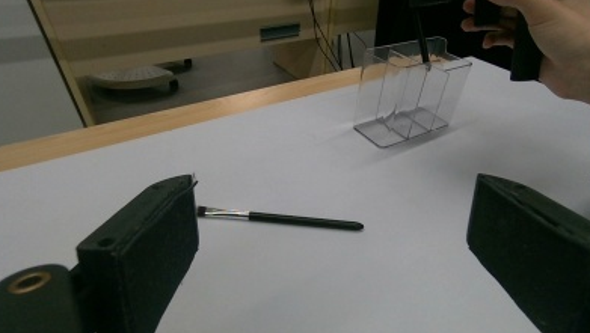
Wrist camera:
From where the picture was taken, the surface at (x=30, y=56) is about 1.12 metres away.
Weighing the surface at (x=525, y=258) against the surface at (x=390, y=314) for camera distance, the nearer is the surface at (x=525, y=258).
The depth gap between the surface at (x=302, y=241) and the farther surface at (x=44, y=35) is 0.84 metres.
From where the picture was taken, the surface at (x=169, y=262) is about 0.08 metres away.
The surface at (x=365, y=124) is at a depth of 0.41 metres.
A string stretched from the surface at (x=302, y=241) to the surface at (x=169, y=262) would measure 0.21 metres.
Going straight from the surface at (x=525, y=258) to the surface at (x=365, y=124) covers 0.34 metres.
